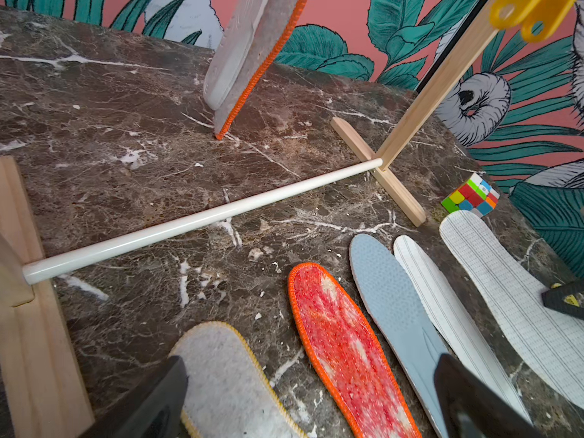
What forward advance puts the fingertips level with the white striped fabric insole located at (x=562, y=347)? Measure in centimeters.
I'd say 10.4 centimeters.

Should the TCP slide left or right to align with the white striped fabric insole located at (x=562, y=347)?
Should be right.

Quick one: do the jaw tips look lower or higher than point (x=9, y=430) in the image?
In the image, the jaw tips appear higher than point (x=9, y=430).

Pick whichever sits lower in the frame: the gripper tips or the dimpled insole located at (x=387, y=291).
In the frame, the gripper tips appear lower than the dimpled insole located at (x=387, y=291).

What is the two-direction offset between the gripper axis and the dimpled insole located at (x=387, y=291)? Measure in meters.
It's 0.093 meters right and 0.117 meters down.

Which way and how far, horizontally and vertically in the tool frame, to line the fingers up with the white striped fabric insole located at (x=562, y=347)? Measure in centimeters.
You'd move 23.8 centimeters right and 12.1 centimeters down.

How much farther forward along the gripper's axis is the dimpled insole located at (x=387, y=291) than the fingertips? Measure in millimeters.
172 millimeters along the approach axis.

